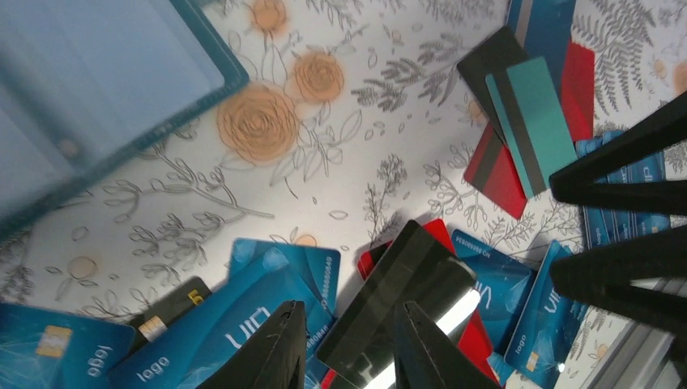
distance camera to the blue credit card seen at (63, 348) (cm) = 14
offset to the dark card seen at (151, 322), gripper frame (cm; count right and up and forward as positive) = -9, -4, 4
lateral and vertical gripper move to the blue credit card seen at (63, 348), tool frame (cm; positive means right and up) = -11, -4
